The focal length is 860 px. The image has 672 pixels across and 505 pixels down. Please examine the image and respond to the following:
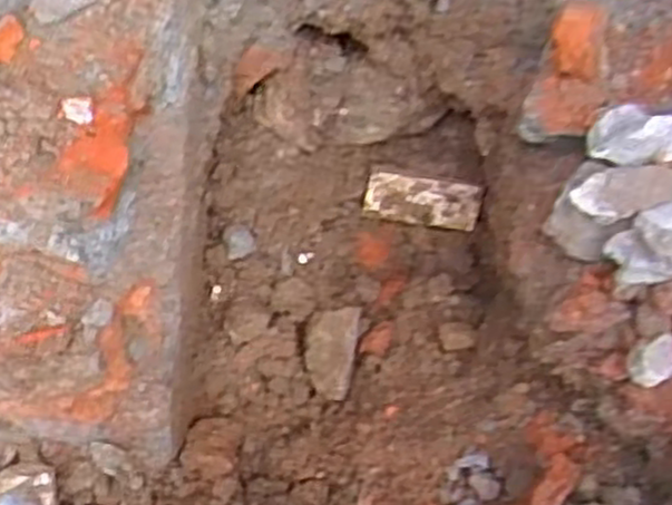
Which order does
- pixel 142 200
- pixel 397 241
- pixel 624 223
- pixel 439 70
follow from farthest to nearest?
pixel 397 241 → pixel 439 70 → pixel 142 200 → pixel 624 223

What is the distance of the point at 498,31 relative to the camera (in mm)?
516

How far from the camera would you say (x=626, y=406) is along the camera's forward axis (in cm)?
44.4

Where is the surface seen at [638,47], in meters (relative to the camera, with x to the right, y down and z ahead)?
(0.148, -0.101, 0.425)

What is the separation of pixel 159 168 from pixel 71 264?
0.073 meters

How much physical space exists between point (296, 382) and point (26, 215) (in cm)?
21.9

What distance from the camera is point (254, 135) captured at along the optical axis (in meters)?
0.567

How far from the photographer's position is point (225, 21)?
497 mm

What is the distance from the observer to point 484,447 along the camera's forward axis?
51.3cm

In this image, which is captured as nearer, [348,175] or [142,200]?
[142,200]

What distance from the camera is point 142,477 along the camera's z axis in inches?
20.70

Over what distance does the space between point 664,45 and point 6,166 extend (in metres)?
0.323

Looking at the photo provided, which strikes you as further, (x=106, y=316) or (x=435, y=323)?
(x=435, y=323)

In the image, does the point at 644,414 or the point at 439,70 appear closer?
the point at 644,414

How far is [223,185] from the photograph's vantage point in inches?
21.83

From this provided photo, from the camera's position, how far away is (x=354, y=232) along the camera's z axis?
24.21 inches

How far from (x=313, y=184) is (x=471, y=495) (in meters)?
0.227

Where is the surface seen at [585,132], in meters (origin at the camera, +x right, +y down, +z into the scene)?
(0.126, -0.061, 0.437)

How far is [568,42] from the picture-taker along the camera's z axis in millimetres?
417

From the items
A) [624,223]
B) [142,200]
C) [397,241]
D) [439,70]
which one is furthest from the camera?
[397,241]

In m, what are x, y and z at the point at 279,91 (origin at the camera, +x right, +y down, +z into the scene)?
(-0.037, -0.105, 0.563)

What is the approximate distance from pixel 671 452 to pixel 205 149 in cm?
30.6

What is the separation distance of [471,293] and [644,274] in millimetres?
187
